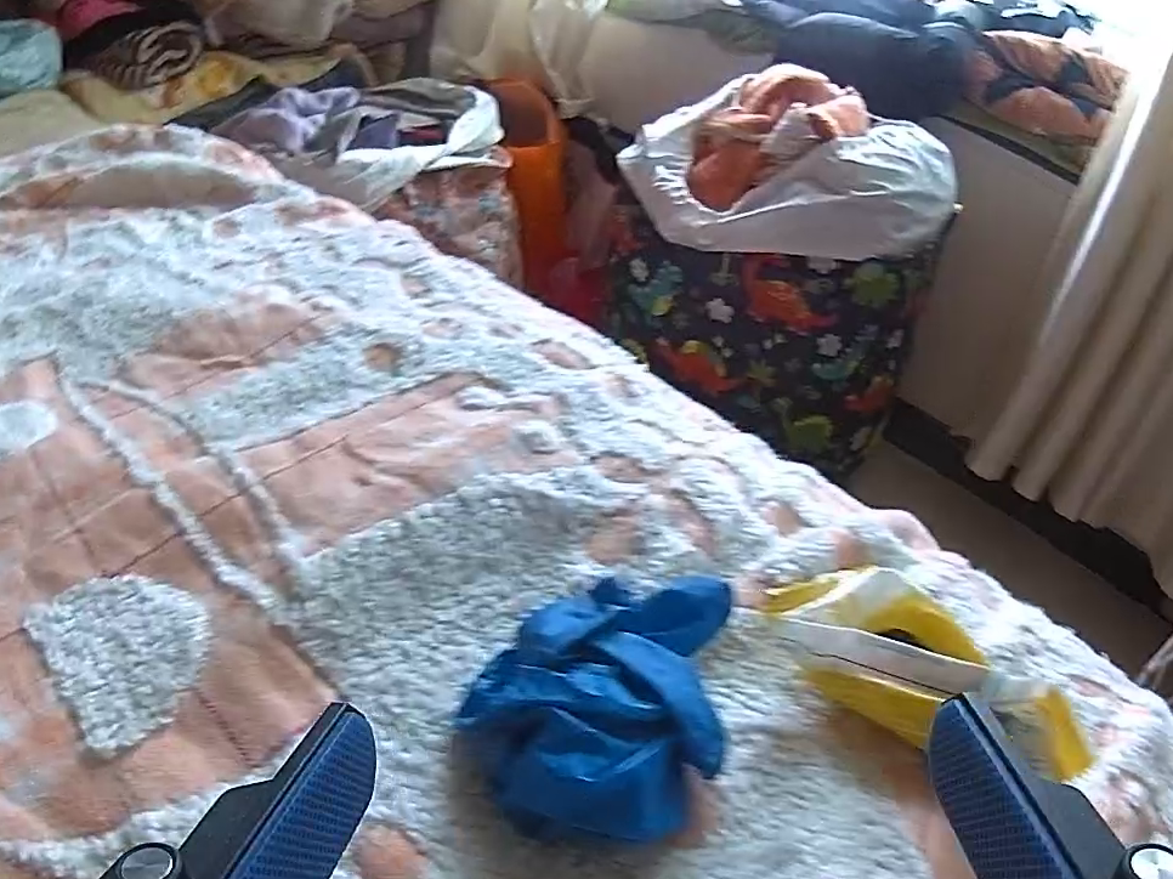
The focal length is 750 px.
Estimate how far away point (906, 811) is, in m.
0.188
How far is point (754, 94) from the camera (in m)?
0.961
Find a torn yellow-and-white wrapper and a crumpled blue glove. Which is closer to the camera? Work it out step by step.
Torn yellow-and-white wrapper: at (888, 642), depth ≈ 20.5 cm
Crumpled blue glove: at (601, 703), depth ≈ 15.8 cm
Comparison: 15.8 < 20.5
Closer to the camera: crumpled blue glove
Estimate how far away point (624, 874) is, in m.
0.155
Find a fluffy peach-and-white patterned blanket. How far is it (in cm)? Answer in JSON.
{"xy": [183, 498], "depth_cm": 19.0}
